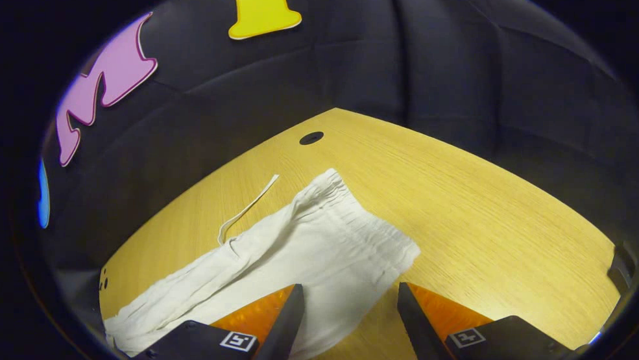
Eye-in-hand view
Which is closer to the camera if you compare the waist at [358, 227] and the spot at [425, 87]? Answer in a sentence.

Weighing the waist at [358, 227] against the spot at [425, 87] for camera distance, the nearer is the waist at [358, 227].

What's the range from the camera to the spot at [325, 166]? Answer in a sentence.

Along the camera's viewing axis, the spot at [325, 166] is 324 millimetres out.

Would the spot at [218, 252] be more than 400 millimetres from the camera in this shot?

Nope.

Please tell me the depth of the spot at [187, 162] as seen from the camera. Answer in a sentence.

The camera sees the spot at [187, 162] at a depth of 431 millimetres.

For this image, is the spot at [343, 136] less than 160 millimetres away from the camera?

Nope.

What depth does the camera see the spot at [334, 330] at? Answer in a sentence.

Looking through the camera, the spot at [334, 330] is about 122 millimetres away.

Length of the straight line joining the waist at [358, 227] and the spot at [325, 166]? Answer in a sentence.

The spot at [325, 166] lies at a distance from the waist at [358, 227] of about 150 millimetres.

I need to know if the spot at [252, 284] is closer than 100 millimetres to the camera.

Nope.

